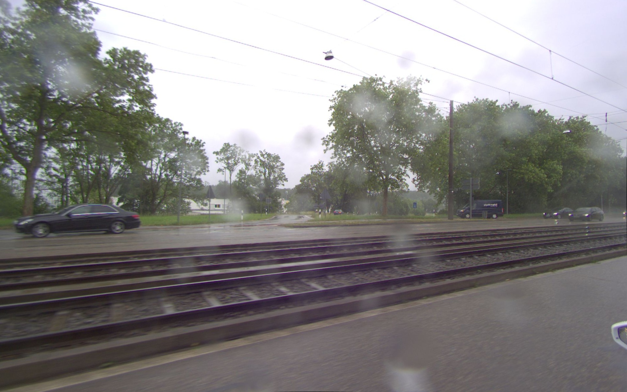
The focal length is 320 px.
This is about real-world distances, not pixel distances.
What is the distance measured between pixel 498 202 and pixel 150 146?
40.3 meters

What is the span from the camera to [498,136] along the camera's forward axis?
44732mm

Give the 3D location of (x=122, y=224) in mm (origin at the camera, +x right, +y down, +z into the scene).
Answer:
(-9618, 1265, 16010)

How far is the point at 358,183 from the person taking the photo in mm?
36462

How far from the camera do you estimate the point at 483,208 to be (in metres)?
35.5

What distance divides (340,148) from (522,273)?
2697 cm

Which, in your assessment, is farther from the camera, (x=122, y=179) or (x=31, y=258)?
(x=122, y=179)

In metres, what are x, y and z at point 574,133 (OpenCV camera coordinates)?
(44.06, -10.60, 54.69)

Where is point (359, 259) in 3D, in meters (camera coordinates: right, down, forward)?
(1.14, 1.52, 8.38)

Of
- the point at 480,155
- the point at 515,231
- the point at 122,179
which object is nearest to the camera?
the point at 515,231

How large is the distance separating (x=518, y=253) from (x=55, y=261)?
41.3 feet

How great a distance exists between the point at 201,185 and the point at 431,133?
32269mm

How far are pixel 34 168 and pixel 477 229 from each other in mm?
25377

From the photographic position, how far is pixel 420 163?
108ft

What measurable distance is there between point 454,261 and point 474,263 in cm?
101

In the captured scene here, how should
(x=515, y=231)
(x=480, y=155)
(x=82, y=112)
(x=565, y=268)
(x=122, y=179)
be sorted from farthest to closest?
(x=122, y=179), (x=480, y=155), (x=82, y=112), (x=515, y=231), (x=565, y=268)

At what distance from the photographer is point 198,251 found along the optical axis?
9266 mm

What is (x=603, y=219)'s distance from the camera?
86.2ft

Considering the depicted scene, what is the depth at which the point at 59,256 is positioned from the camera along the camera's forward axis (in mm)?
7768

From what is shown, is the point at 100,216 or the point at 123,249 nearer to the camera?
the point at 123,249

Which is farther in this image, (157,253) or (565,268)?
(157,253)

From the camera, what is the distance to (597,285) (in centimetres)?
559

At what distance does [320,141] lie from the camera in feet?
121
